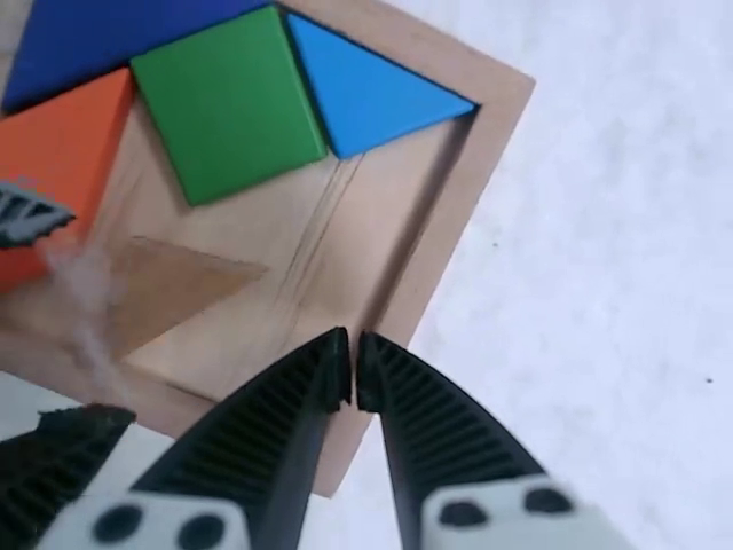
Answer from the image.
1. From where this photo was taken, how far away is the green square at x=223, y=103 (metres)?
0.118 m.
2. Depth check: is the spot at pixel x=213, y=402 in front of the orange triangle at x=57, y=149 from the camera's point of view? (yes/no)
No
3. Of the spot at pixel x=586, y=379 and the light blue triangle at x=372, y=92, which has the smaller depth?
The light blue triangle at x=372, y=92 sits closer.
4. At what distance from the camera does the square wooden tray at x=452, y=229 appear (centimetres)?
It's roughly 13.3 cm from the lens.
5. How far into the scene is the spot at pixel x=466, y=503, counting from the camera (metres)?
I'd say 0.078 m.
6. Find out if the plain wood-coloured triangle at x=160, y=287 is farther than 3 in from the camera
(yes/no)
Yes
